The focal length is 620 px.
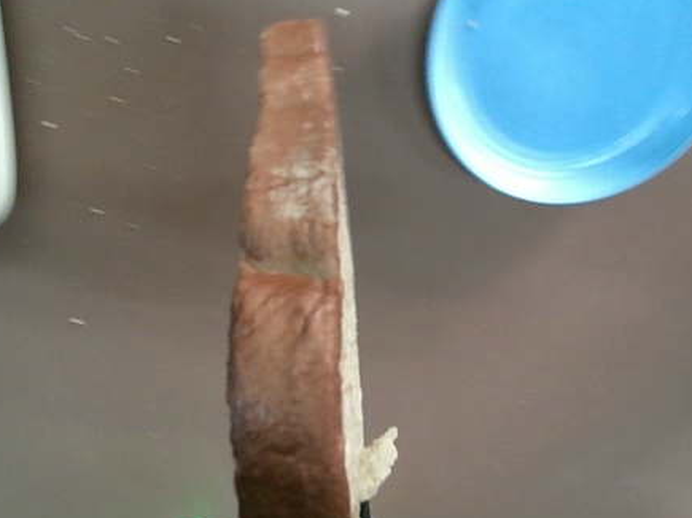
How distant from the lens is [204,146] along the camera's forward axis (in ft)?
1.36

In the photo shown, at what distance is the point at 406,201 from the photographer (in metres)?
0.45

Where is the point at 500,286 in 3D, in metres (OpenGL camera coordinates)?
(0.124, -0.022, -0.492)

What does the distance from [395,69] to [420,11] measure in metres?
0.04

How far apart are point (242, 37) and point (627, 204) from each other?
0.989 feet

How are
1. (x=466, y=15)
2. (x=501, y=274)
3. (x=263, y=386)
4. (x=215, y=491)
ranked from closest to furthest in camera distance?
(x=263, y=386), (x=466, y=15), (x=501, y=274), (x=215, y=491)

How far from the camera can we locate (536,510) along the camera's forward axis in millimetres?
651

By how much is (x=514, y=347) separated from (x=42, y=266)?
38.2 centimetres

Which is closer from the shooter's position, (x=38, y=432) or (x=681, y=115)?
(x=681, y=115)

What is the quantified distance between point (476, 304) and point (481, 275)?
2.8 centimetres

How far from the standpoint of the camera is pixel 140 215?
1.441 feet

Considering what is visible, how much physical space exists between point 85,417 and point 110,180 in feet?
0.76

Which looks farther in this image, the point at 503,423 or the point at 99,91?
the point at 503,423

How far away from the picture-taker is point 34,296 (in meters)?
0.47

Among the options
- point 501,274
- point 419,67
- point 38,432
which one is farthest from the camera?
point 38,432

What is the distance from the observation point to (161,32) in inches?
14.83

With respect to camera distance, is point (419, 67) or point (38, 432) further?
point (38, 432)

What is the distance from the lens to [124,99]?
0.40 m

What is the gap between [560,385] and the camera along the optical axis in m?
0.55

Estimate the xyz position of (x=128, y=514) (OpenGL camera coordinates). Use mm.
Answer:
(-217, -254, -609)

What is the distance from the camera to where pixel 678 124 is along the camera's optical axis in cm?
40.7

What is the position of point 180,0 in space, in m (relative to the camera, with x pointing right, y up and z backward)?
(-0.097, 0.152, -0.368)

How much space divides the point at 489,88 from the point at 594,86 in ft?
0.23
